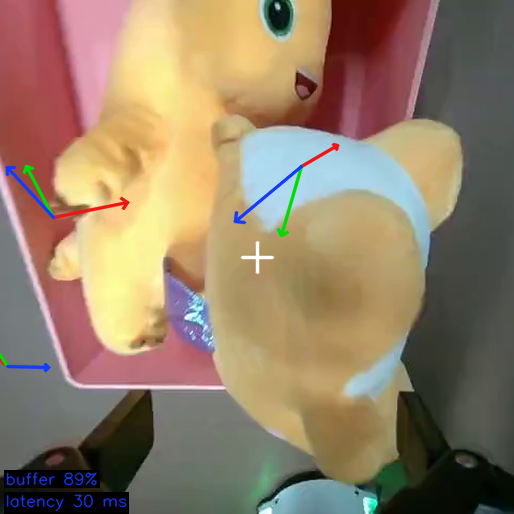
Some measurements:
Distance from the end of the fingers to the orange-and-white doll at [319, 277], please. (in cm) 4.9 cm
